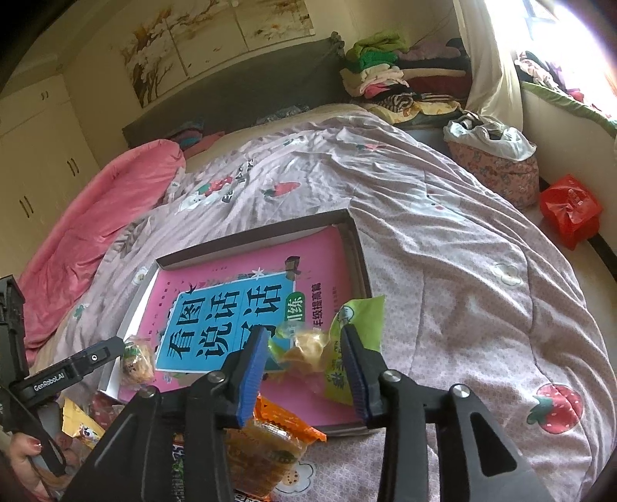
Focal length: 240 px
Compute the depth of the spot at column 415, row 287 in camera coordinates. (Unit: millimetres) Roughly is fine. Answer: The spot at column 415, row 287 appears at a camera distance of 200 millimetres.
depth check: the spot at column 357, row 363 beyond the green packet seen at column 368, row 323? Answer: no
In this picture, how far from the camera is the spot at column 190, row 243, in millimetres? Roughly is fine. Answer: Along the camera's viewing axis, the spot at column 190, row 243 is 388 millimetres out.
